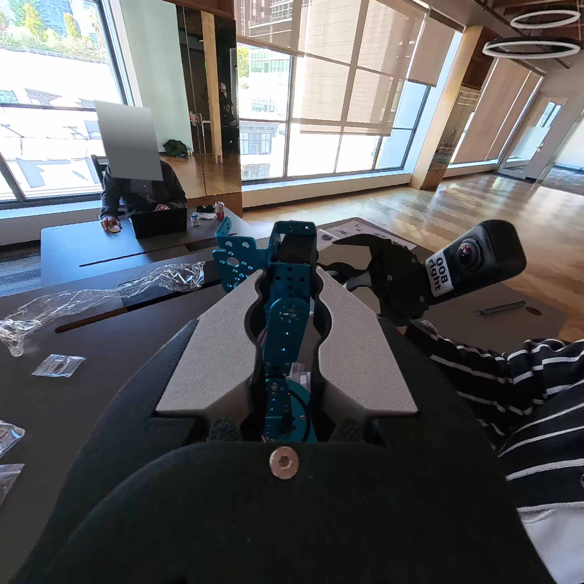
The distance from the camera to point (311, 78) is 3.62 m.
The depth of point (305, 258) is 0.14 m.
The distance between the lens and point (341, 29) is 3.48 m.
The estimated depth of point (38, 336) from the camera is 0.45 m.
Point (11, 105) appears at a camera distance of 2.18 m.
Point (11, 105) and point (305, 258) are 3.63 m apart.
